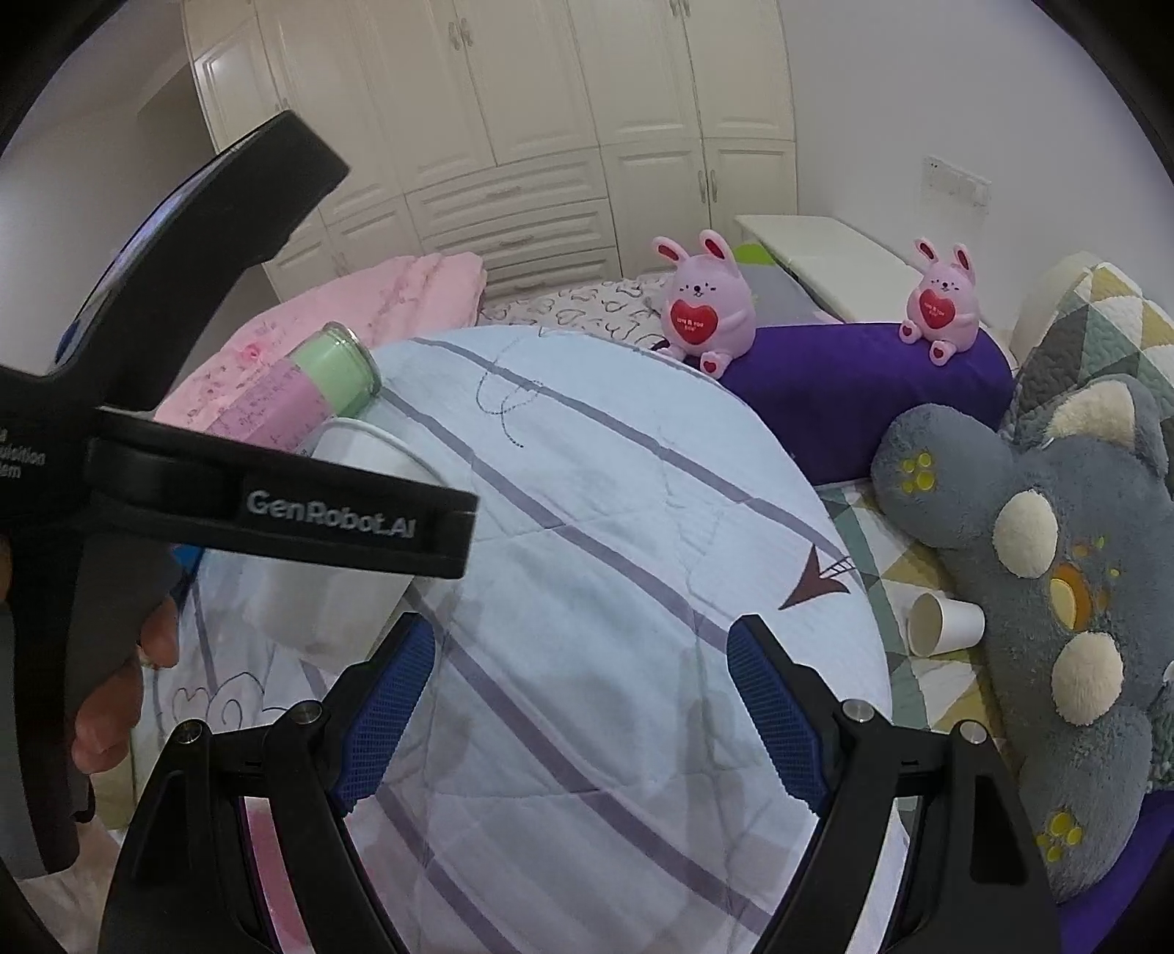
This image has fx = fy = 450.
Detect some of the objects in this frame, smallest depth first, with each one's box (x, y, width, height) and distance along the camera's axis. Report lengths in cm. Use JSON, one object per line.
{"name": "white paper cup", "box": [244, 419, 204, 255], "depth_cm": 14.4}
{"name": "white paper cup", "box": [907, 593, 78, 65], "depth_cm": 36.3}
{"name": "pink bunny figurine", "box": [654, 230, 103, 149], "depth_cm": 44.3}
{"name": "pink pillow", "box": [154, 253, 332, 178], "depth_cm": 104.9}
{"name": "patterned pillow", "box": [477, 273, 190, 76], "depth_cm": 121.0}

